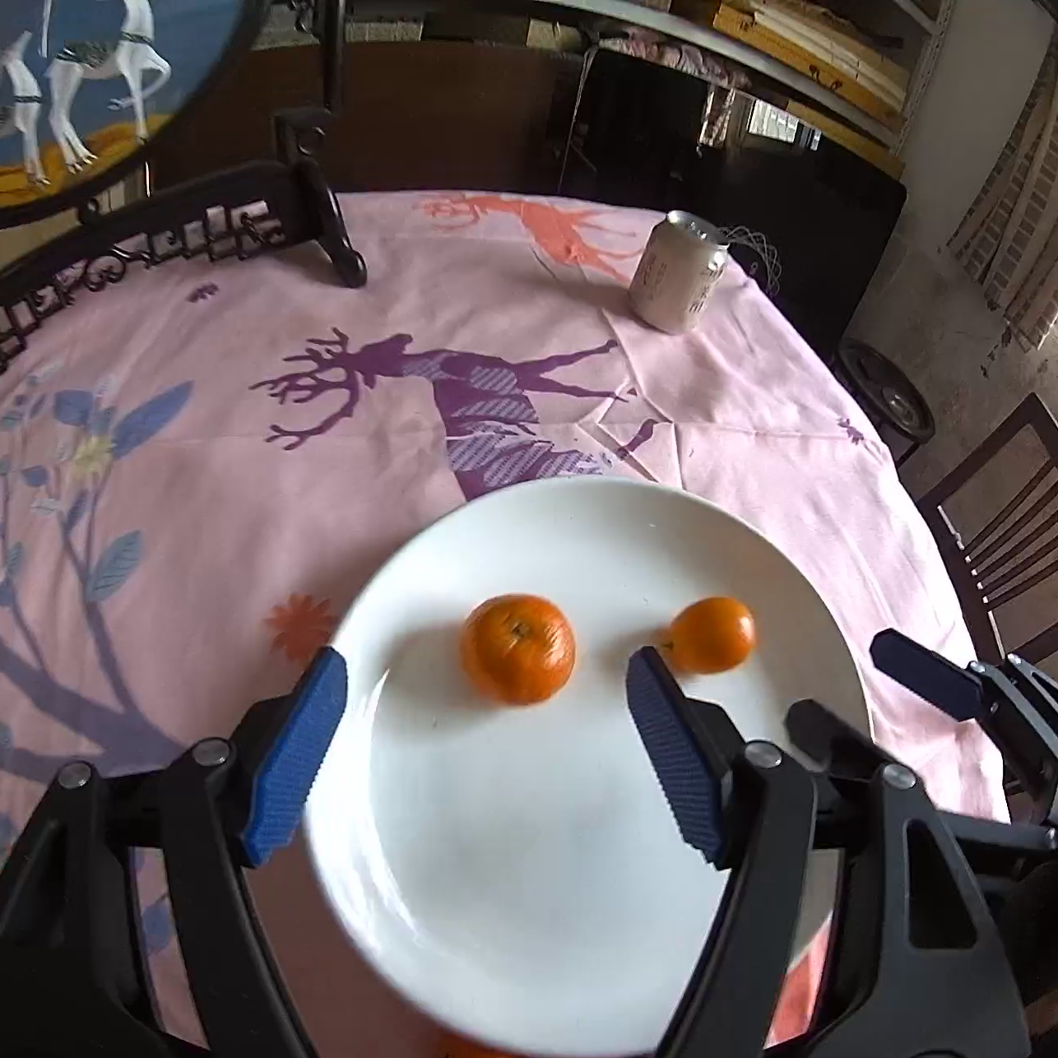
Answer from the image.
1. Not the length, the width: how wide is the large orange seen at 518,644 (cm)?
4.3 centimetres
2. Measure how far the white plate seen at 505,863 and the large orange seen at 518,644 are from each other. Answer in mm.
90 millimetres
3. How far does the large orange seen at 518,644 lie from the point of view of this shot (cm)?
17.9 centimetres
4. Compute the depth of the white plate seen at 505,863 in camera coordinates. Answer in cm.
16.5 centimetres
